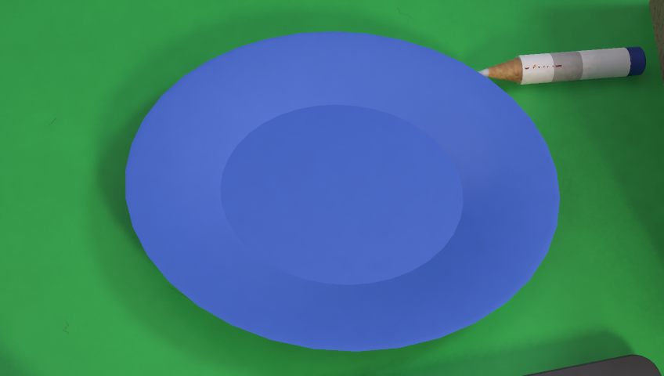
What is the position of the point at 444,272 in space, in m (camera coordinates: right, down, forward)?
(0.053, 0.040, 0.514)

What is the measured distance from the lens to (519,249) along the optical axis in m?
0.517

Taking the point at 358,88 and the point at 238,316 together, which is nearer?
the point at 238,316

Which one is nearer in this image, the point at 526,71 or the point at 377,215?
the point at 377,215

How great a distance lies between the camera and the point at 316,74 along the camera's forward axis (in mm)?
600

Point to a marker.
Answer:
(570, 66)

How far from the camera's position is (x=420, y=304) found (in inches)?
19.52

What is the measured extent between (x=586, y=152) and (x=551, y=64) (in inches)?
2.25

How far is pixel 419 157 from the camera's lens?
0.570m

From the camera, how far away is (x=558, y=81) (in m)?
0.616

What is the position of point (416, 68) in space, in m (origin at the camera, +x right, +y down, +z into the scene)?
(0.047, -0.066, 0.603)

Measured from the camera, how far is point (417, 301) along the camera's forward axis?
49.8 centimetres

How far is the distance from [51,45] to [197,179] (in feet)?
0.470

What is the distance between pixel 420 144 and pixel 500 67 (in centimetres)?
7.2

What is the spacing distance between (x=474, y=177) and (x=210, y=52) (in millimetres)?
174

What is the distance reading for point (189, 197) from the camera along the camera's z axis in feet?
1.758

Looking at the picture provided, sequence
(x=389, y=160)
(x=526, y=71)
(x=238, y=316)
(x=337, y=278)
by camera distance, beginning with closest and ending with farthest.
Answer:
1. (x=238, y=316)
2. (x=337, y=278)
3. (x=389, y=160)
4. (x=526, y=71)

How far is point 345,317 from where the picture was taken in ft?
1.602
